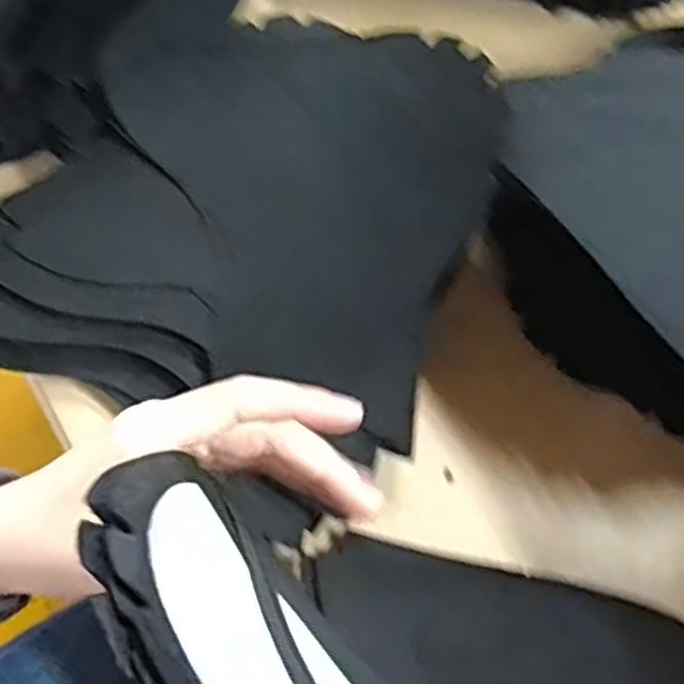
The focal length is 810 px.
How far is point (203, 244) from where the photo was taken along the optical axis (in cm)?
47.5

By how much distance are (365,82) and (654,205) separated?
178mm

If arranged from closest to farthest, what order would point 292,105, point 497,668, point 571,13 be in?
point 497,668
point 292,105
point 571,13

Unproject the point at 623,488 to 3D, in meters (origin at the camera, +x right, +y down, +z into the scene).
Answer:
(0.167, 0.087, 0.516)

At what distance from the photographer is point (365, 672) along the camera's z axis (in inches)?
17.47

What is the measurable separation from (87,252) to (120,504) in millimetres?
284

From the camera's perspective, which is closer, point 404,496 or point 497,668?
point 497,668

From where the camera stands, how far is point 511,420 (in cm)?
51.9

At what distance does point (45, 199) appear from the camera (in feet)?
1.545

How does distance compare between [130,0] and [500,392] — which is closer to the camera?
[130,0]

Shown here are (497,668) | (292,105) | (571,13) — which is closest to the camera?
(497,668)

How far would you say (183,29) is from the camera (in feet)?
1.572

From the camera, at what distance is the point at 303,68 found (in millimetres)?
491

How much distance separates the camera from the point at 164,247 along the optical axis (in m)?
0.469

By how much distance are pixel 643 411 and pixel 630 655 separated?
141 mm

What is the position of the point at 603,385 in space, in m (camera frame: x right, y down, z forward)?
(0.159, 0.026, 0.524)

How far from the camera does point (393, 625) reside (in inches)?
17.92

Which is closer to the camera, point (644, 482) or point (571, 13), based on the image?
point (644, 482)

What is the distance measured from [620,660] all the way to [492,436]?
135 mm

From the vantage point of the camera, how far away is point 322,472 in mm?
298

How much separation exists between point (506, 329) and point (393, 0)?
262 millimetres

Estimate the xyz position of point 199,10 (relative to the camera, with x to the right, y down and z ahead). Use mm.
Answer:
(-87, -204, 479)

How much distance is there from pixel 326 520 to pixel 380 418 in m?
0.070
